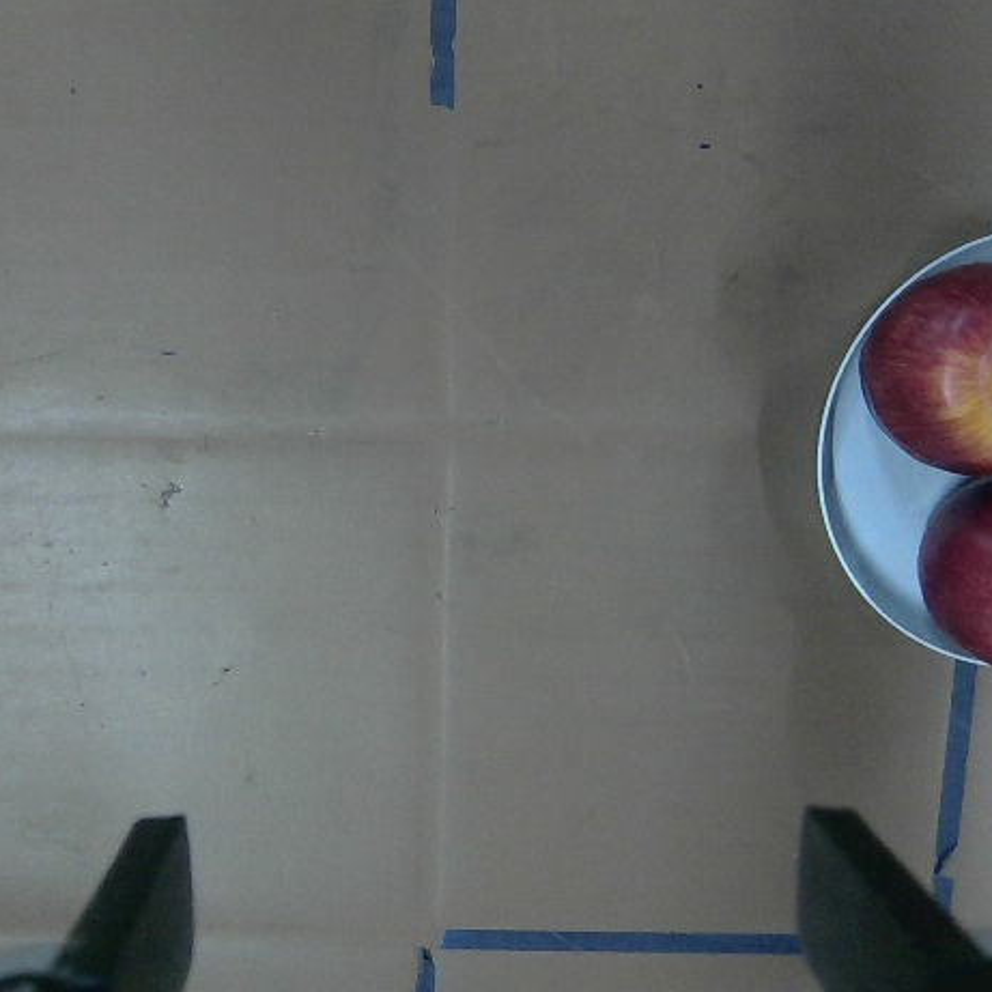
- The apple at (982, 358): how far in front of the fingers, along the direction the hand points?
A: 20.3cm
B: 35.2cm
C: 105.8cm
D: 61.0cm
- A
- Does the apple at (982, 358) appear on the left or right relative to the tool tip?
A: right
B: left
- A
- In the wrist-mounted camera's picture, how far above or below the tool's aim does the plate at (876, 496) appear?
A: 2.0cm down
B: 2.0cm up
- B
- Could you work out how far sideways the hand needs to shift to line up with the plate?
A: 18.1cm right
B: 18.1cm left
- A
- Would a 10cm advance of the TCP along its approach vector fall short of the plate?
A: No
B: Yes
- B
